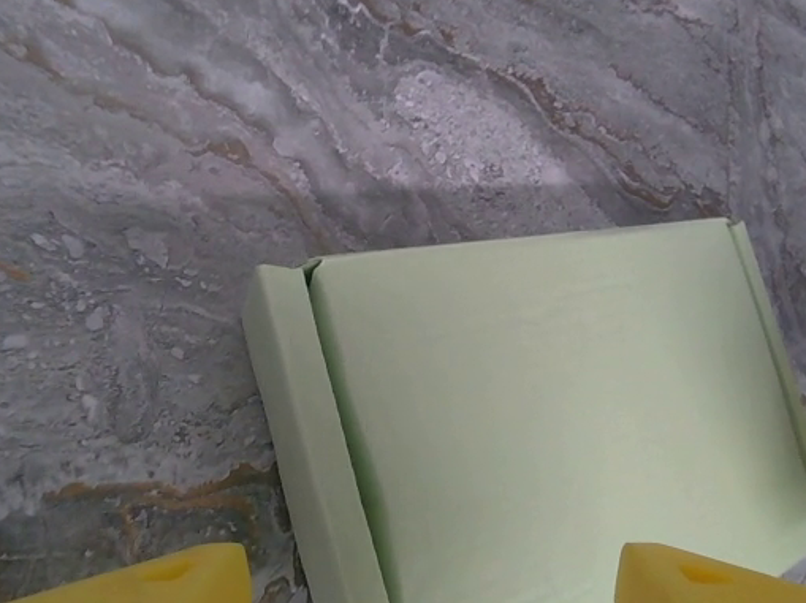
The forward distance from the fingertips along the approach axis to the narrow folded side strip seen at (325, 502) is 2.0 centimetres.
Compared with the jaws, the narrow folded side strip seen at (325, 502) is off to the left.
Counting only the direction the gripper points, the paper box seen at (543, 440) is ahead of the jaw tips by 4.6 centimetres.
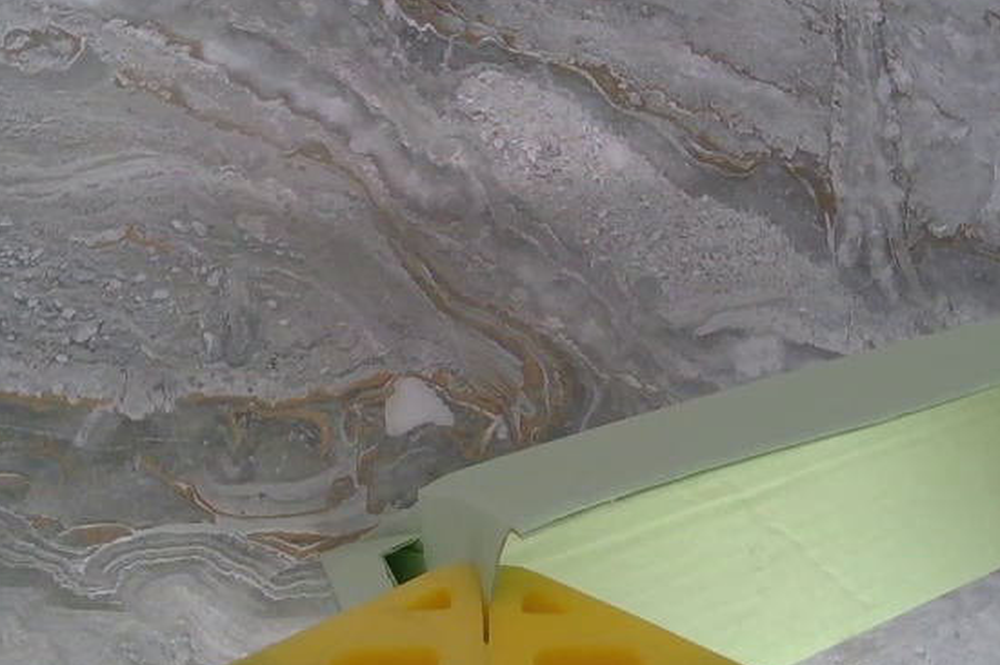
The forward distance from the fingertips along the approach axis to the paper box seen at (757, 540) is 3.2 centimetres.
Compared with the jaws, the paper box seen at (757, 540) is off to the right.
